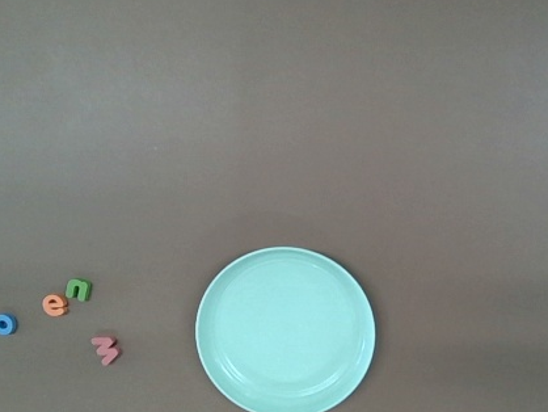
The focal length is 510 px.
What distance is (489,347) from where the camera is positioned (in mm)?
544

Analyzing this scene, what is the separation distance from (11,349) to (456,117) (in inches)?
22.91

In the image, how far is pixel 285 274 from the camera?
56.4 cm

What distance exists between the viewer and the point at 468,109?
532mm

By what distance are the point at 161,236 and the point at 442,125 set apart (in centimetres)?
33.2

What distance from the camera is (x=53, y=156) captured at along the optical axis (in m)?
0.595

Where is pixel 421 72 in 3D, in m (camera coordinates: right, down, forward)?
(0.156, -0.140, 0.536)

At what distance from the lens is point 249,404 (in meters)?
0.567

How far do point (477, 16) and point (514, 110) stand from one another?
4.10 inches

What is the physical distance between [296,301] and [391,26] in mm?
310

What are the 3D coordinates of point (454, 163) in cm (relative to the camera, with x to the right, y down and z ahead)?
(19.4, -4.6, 53.8)

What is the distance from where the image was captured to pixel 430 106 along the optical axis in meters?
0.537

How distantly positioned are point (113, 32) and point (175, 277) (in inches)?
10.81

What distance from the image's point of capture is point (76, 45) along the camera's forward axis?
1.909 ft

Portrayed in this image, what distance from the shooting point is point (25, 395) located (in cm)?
62.2

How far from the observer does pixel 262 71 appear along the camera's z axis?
0.557 m

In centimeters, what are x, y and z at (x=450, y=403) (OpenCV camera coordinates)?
(20.3, 22.7, 55.4)

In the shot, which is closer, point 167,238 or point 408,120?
point 408,120

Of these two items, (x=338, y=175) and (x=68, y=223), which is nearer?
(x=338, y=175)

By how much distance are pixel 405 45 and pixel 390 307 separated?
283mm

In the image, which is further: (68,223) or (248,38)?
(68,223)
